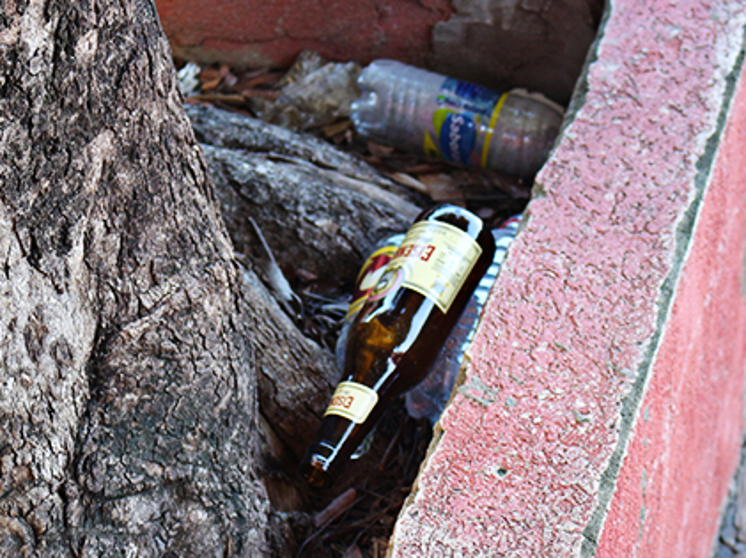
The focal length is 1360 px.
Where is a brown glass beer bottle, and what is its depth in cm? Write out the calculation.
Location: (403, 328)
Edge pixels: (310, 480), (470, 211)
Span in pixels = √((470 - 310)² + (480 - 211)²) = 313 px
Real span ≈ 21.8 cm
Depth = focal length · real span / span in pixels = 1360 · 21.8 / 313 = 94.7 cm
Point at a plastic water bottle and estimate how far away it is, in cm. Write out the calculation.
Location: (456, 119)
Edge pixels: (360, 96), (553, 142)
Span in pixels = √((553 - 360)² + (142 - 96)²) = 198 px
Real span ≈ 16.7 cm
Depth = focal length · real span / span in pixels = 1360 · 16.7 / 198 = 114.7 cm
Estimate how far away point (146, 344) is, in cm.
80.9
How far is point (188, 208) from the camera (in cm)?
82.7
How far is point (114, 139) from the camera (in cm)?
76.4
